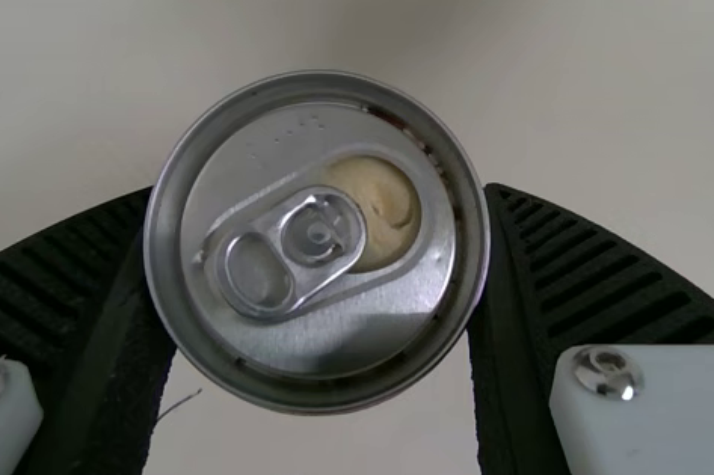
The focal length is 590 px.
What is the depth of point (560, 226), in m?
0.105
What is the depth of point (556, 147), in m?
0.292
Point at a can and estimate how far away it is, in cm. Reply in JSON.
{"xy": [317, 239], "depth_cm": 9.6}
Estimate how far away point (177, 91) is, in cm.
28.1
